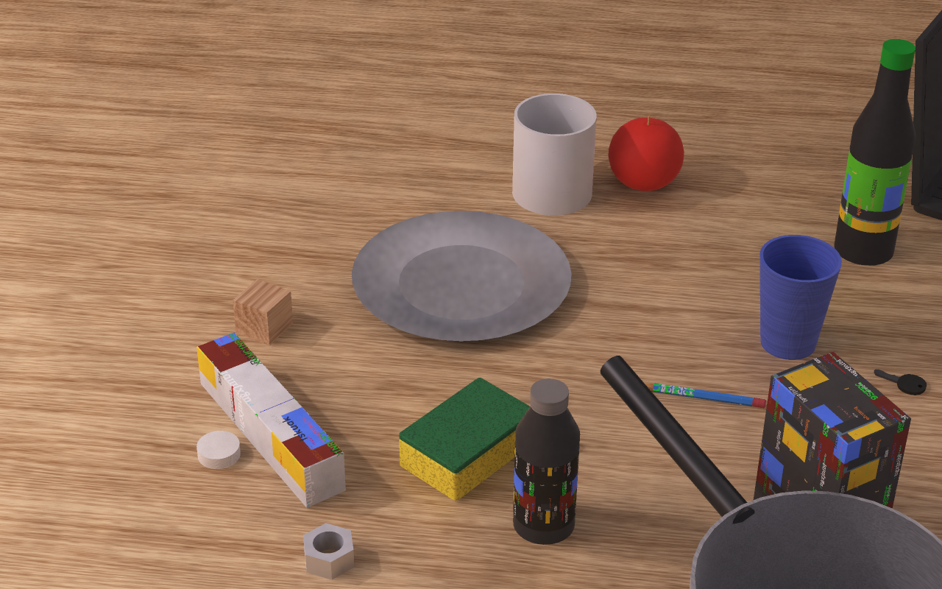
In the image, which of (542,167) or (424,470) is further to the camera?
(542,167)

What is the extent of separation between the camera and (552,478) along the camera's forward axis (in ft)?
4.514

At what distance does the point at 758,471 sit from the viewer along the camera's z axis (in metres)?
1.423

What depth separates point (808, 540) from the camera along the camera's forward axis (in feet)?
4.367

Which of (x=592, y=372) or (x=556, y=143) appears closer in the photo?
(x=592, y=372)

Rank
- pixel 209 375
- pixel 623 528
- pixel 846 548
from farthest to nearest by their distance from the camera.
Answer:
1. pixel 209 375
2. pixel 623 528
3. pixel 846 548

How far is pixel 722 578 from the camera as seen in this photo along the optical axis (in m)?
1.321

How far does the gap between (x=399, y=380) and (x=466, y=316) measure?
0.110m

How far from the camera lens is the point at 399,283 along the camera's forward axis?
169.8 centimetres

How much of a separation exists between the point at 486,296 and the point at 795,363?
0.991 ft

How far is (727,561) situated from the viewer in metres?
1.314

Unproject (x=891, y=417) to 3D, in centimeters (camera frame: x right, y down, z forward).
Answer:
(32.1, 9.4, 132.3)

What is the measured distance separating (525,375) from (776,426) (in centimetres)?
29.1

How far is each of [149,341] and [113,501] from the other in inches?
8.45

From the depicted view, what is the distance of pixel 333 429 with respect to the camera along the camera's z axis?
153.2 centimetres

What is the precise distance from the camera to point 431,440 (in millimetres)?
1464

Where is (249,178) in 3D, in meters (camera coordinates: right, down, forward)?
(-0.237, -0.124, 1.854)
